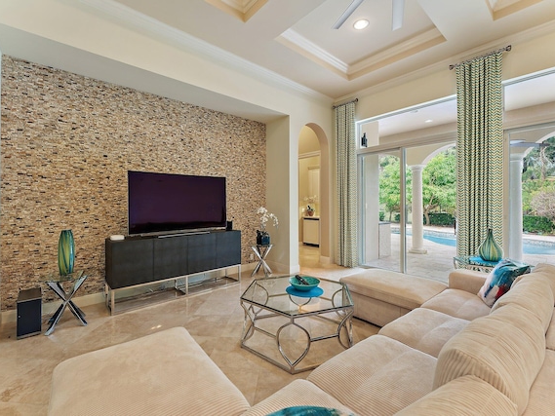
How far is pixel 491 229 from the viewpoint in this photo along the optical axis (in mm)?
3256

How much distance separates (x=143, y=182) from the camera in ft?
11.2

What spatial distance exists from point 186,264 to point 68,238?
51.8 inches

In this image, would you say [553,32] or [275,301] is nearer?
[275,301]

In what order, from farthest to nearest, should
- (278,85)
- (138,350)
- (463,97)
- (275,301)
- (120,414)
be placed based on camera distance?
(278,85), (463,97), (275,301), (138,350), (120,414)

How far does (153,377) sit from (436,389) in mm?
1140

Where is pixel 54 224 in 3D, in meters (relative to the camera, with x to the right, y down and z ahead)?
(-2.45, 0.18, 3.01)

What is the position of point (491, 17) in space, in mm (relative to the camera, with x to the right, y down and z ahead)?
(2272, -2034, 2952)

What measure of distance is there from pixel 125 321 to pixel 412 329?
2.68 metres

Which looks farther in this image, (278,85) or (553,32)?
(278,85)

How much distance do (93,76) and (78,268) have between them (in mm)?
2231

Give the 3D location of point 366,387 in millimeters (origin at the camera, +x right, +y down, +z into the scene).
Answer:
(384, 776, 1197)

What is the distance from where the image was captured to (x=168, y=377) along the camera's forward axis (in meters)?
1.25

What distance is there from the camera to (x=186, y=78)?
334 centimetres

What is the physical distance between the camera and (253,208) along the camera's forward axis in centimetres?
497

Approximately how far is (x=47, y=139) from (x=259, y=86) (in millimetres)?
2740

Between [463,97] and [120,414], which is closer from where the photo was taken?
[120,414]

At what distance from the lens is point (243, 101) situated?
396 centimetres

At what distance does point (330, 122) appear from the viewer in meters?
5.35

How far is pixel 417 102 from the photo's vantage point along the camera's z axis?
13.6ft

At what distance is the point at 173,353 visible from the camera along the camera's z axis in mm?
1449

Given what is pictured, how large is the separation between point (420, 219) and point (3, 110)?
5.41 meters

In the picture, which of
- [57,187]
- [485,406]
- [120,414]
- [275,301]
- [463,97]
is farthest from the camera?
[463,97]
